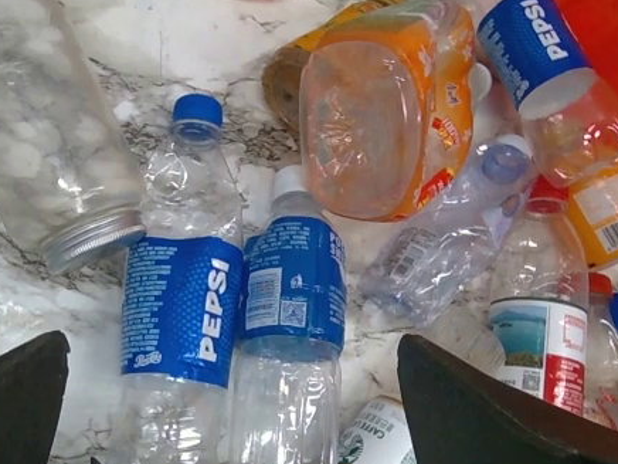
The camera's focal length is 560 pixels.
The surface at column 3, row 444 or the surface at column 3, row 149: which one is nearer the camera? surface at column 3, row 444
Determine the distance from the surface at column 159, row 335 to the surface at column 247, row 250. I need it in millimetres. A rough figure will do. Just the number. 84
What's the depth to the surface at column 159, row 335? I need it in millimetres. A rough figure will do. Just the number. 265
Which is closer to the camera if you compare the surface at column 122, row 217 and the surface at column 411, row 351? surface at column 411, row 351
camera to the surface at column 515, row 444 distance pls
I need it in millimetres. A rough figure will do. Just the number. 84
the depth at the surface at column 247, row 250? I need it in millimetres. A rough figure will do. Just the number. 330
